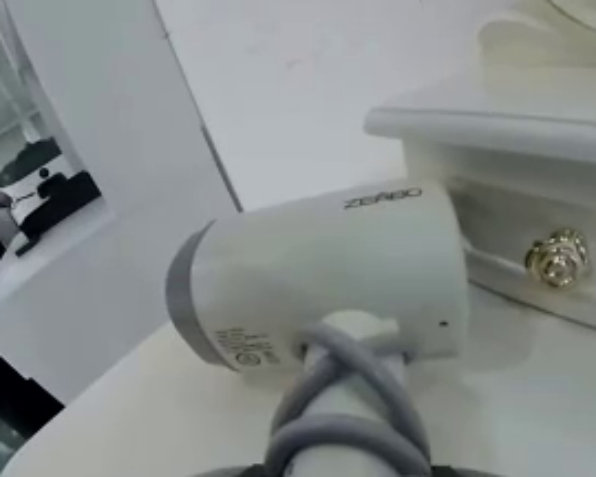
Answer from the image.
1. The spot at (122, 98) or the white hair dryer seen at (321, 281), which one's closer?
The white hair dryer seen at (321, 281)
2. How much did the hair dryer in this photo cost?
Can't tell from the photo
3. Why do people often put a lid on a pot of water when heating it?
A lid traps heat and steam, so the water boils sooner.
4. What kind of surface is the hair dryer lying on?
A smooth white tabletop
5. I'd like to know which is nearer the camera: the spot at (201, 305) or the spot at (115, 321).
The spot at (201, 305)
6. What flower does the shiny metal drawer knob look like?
A rose
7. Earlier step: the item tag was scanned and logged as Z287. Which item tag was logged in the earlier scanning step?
Z287
8. Measured from the camera, is the spot at (109, 297) farther than the spot at (424, 252)?
Yes
